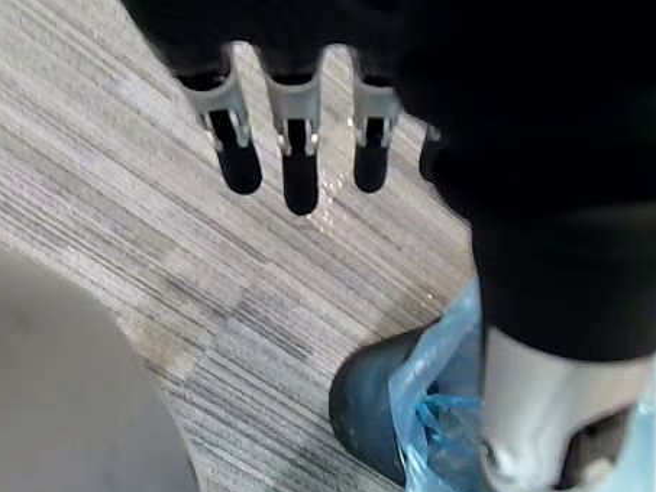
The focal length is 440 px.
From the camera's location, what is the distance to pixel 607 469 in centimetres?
6.3

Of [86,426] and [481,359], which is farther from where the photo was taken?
[86,426]

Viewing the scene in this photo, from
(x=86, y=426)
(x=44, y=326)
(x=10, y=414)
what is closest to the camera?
(x=10, y=414)

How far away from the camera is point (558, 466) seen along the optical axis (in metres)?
0.063

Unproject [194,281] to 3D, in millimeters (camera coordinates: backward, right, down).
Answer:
(-567, -170, 46)

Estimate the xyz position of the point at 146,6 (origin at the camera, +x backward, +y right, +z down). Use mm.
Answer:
(-69, -27, -36)

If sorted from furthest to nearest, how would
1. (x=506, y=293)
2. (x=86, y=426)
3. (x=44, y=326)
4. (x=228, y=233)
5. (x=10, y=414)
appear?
(x=228, y=233) > (x=44, y=326) > (x=86, y=426) > (x=10, y=414) > (x=506, y=293)

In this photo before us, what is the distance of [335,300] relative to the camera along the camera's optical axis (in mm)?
624

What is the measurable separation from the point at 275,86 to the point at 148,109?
0.542m

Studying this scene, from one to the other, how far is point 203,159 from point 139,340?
25.4 cm

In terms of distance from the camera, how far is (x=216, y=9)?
0.218ft

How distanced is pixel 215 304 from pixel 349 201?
0.255m

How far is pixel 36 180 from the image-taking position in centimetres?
54.2

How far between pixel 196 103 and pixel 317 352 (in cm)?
49.7

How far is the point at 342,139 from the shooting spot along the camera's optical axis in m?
0.704

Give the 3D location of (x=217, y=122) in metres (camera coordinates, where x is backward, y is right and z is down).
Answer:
(-0.145, -0.035, -0.039)

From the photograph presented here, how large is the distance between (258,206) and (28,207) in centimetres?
26.9

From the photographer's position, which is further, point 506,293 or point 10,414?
point 10,414

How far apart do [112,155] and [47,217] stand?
109 millimetres

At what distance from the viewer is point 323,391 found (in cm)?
58.3

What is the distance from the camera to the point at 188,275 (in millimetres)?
567

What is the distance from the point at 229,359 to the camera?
0.554 m
